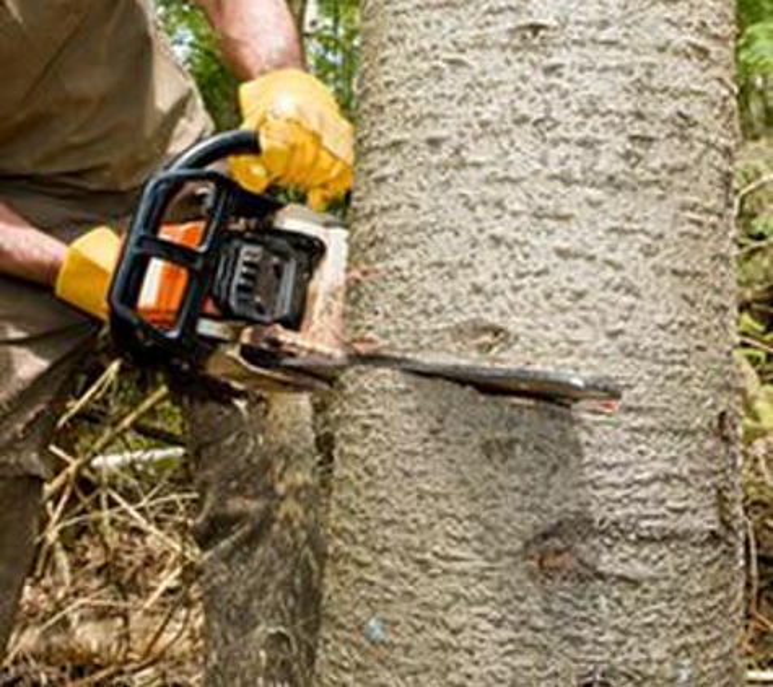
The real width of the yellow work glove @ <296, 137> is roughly 0.11 meters.
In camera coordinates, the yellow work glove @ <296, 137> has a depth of 1.69 meters.
